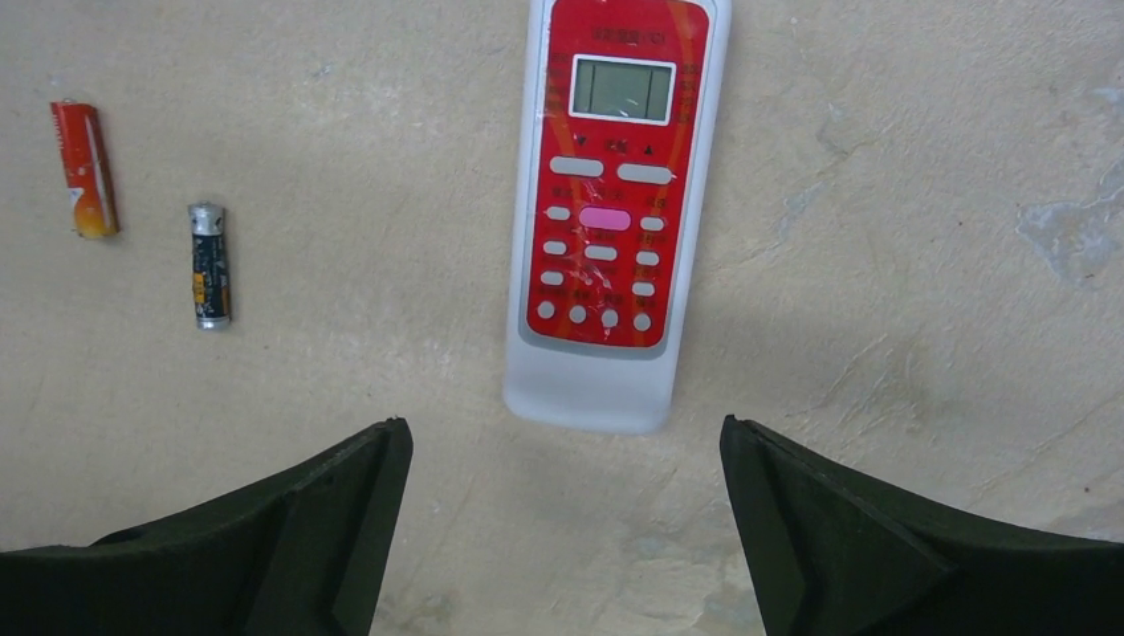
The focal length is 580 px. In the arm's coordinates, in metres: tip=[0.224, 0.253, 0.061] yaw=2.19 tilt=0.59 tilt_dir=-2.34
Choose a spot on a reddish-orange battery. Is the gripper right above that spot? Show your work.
Reddish-orange battery: at (76, 115)
Going straight down, the gripper lands at: (578, 385)
Offset right in the image ≈ -0.161 m
Offset up in the image ≈ 0.082 m
Image right, in the arm's axes = (cos(yaw), sin(yaw)) = (cos(2.19), sin(2.19)) = (-0.580, 0.814)
Image up, in the arm's axes = (-sin(yaw), cos(yaw)) = (-0.814, -0.580)
Move = offset right × image right + offset up × image up = -0.161 × (-0.580, 0.814) + 0.082 × (-0.814, -0.580) = (0.027, -0.179) m
Target = tip + move = (0.224, 0.253) + (0.027, -0.179) = (0.251, 0.074) m
Distance to move = √(0.027² + (-0.179)²) = 0.181 m
Lined up (within 0.02 m)? 0.181 ≥ 0.02, so no
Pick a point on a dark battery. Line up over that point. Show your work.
Dark battery: at (208, 215)
Going straight down, the gripper lands at: (578, 385)
Offset right in the image ≈ -0.122 m
Offset up in the image ≈ 0.051 m
Image right, in the arm's axes = (cos(yaw), sin(yaw)) = (cos(2.19), sin(2.19)) = (-0.580, 0.814)
Image up, in the arm's axes = (-sin(yaw), cos(yaw)) = (-0.814, -0.580)
Move = offset right × image right + offset up × image up = -0.122 × (-0.580, 0.814) + 0.051 × (-0.814, -0.580) = (0.029, -0.129) m
Target = tip + move = (0.224, 0.253) + (0.029, -0.129) = (0.253, 0.124) m
Distance to move = √(0.029² + (-0.129)²) = 0.132 m
Lined up before moving (within 0.02 m)? 0.132 ≥ 0.02, so no
